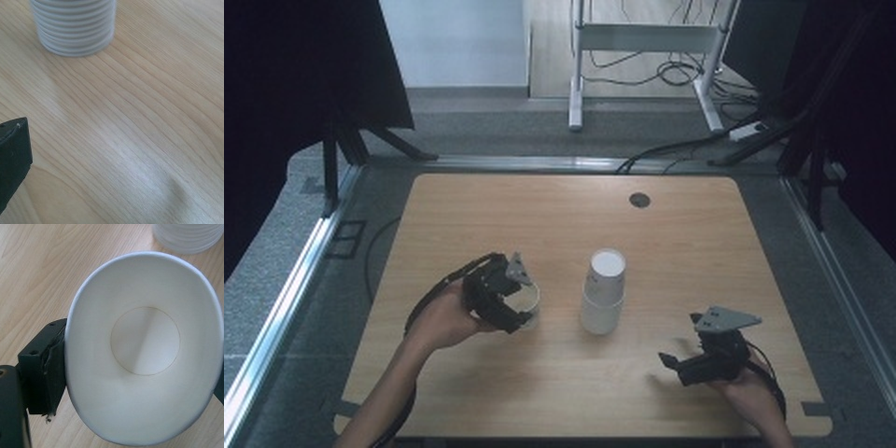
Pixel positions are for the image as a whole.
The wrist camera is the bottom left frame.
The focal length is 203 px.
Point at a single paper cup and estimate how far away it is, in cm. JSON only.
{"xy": [144, 345], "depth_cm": 13.8}
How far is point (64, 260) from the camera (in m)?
0.220
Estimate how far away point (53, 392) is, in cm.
7.6
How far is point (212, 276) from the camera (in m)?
0.193
